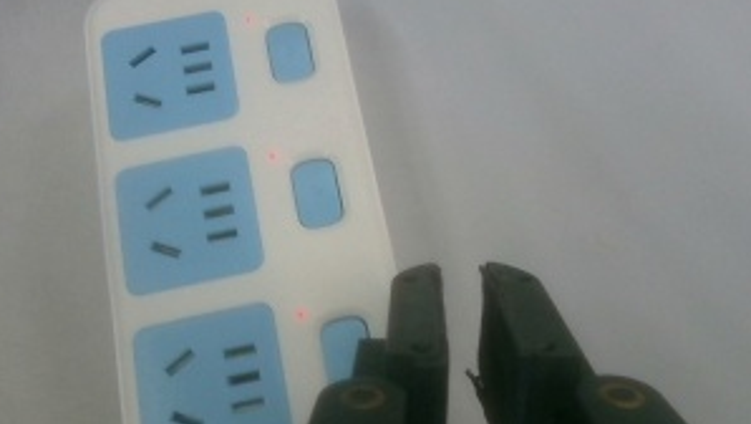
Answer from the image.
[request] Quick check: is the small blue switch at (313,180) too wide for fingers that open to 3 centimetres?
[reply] No.
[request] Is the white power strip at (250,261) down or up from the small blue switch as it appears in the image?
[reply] Down.
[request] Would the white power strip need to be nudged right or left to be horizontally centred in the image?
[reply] Right.
